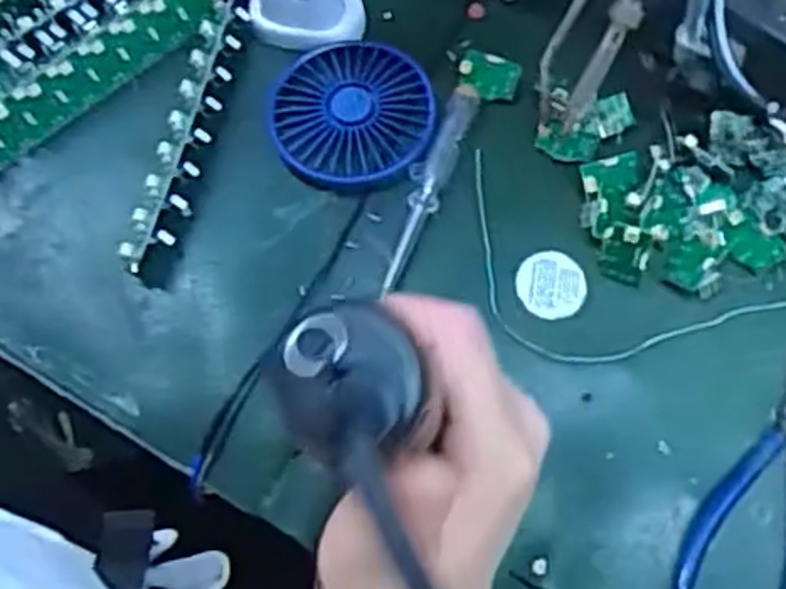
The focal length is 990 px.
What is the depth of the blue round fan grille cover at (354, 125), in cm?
51.7
